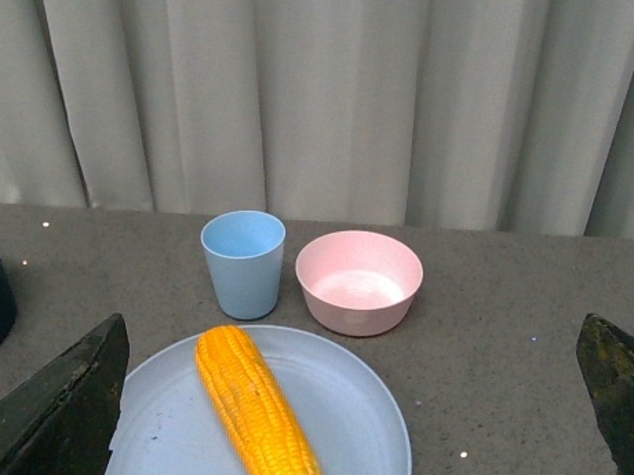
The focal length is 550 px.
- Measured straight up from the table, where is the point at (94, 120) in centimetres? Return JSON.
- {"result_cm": 13.0}
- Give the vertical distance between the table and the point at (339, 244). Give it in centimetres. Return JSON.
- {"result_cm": 3.7}
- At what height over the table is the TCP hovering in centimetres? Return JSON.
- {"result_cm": 29.2}
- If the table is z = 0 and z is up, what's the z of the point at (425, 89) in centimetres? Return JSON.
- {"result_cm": 15.9}
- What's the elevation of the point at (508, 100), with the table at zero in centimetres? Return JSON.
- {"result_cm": 16.2}
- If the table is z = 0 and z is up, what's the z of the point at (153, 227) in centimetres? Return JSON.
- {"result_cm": 0.0}
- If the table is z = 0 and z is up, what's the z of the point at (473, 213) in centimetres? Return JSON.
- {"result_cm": 1.6}
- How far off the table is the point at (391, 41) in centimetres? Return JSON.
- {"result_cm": 22.1}
